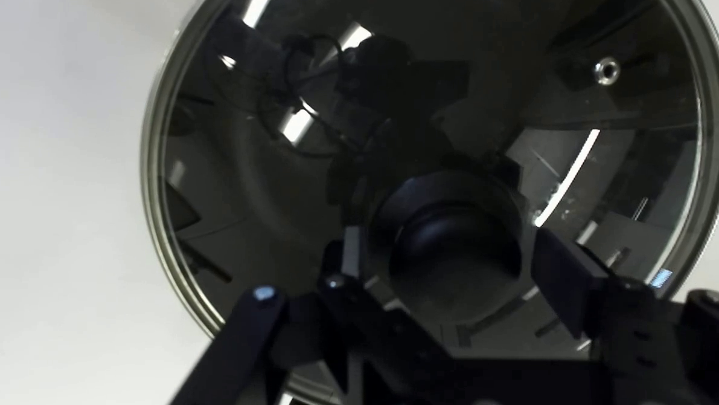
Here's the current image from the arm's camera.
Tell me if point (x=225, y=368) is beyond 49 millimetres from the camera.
yes
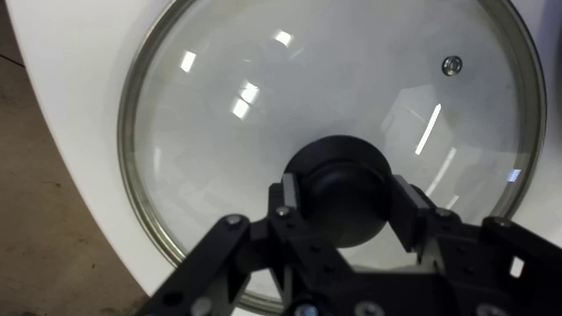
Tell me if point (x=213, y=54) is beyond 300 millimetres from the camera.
no
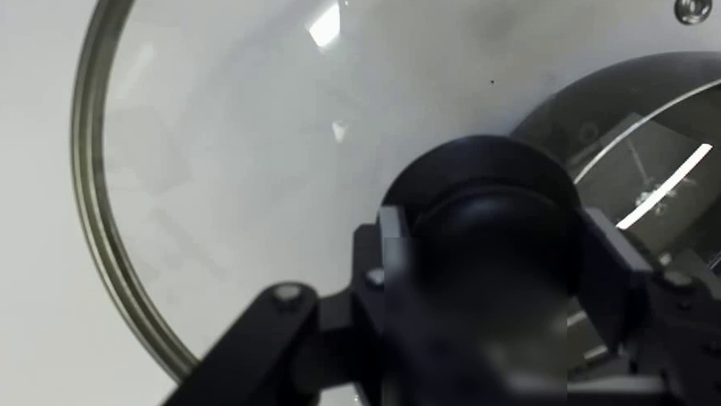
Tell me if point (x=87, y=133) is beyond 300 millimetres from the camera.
no
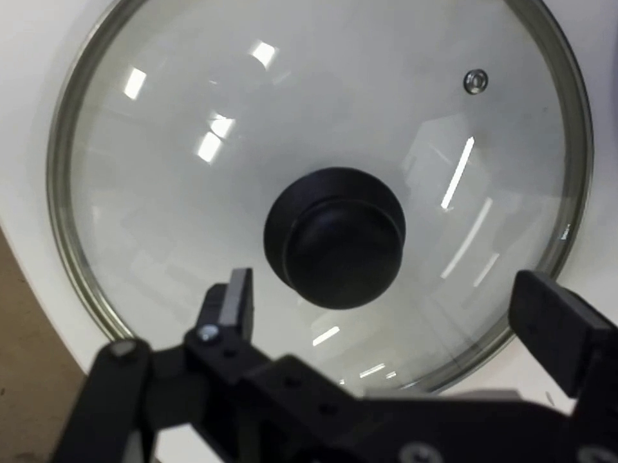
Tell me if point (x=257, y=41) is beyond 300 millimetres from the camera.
no
